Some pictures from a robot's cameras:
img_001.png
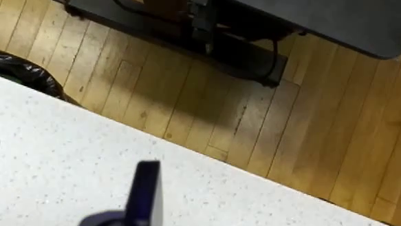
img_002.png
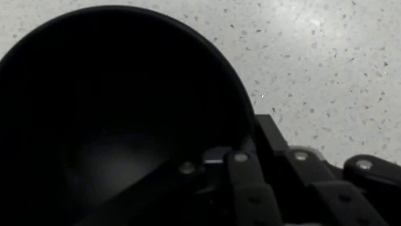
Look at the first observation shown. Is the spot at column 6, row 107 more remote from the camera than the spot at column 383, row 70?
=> no
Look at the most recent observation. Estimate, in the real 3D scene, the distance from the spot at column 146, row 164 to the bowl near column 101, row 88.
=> 0.05m
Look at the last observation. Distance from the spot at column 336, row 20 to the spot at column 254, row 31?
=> 0.05m
